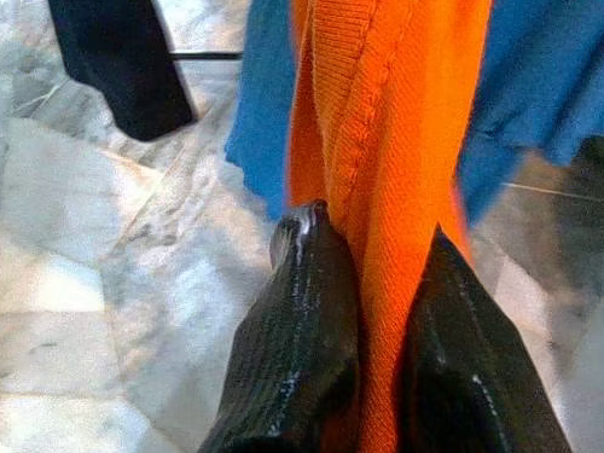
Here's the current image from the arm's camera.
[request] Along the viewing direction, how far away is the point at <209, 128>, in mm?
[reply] 944 mm.
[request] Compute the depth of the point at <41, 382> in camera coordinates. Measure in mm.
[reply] 735 mm.
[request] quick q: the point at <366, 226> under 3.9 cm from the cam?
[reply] No.
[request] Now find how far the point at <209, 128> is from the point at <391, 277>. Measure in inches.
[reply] 36.3 in.
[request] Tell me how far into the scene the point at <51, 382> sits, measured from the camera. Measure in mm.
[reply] 735 mm.
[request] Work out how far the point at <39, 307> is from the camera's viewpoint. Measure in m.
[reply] 0.785 m.
